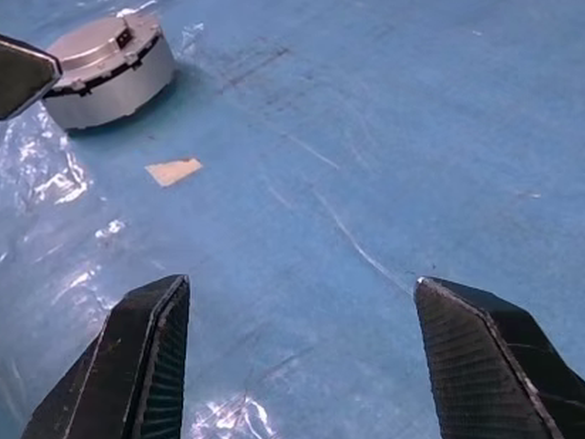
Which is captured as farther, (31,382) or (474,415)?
(31,382)

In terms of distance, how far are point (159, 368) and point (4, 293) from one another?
0.218 metres

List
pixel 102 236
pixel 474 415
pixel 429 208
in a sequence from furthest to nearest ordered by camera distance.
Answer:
pixel 102 236 → pixel 429 208 → pixel 474 415

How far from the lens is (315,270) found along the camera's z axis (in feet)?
0.723

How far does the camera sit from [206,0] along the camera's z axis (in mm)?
464

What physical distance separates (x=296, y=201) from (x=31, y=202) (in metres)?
0.159

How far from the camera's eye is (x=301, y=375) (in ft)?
0.612

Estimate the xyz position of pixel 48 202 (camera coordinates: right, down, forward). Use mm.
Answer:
(-136, -9, 303)

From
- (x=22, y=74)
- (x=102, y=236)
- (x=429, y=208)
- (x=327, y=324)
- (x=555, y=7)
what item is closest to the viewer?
(x=22, y=74)

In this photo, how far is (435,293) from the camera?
98 millimetres

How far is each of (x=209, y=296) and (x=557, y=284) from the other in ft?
0.407

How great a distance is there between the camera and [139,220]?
0.271 metres

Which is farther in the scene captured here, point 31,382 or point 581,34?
point 581,34

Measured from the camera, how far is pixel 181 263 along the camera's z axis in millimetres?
241

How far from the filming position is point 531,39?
11.88 inches

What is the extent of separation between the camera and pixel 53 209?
0.298 meters

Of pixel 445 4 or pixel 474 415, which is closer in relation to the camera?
pixel 474 415

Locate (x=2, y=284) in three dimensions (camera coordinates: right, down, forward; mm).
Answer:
(-141, 32, 260)

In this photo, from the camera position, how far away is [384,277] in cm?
21.0

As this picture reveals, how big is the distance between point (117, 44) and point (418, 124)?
0.608ft

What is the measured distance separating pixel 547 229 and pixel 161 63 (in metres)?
0.245

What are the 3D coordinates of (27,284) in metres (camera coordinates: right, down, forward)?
(-0.126, 0.031, 0.255)

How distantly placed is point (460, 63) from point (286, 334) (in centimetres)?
18.2
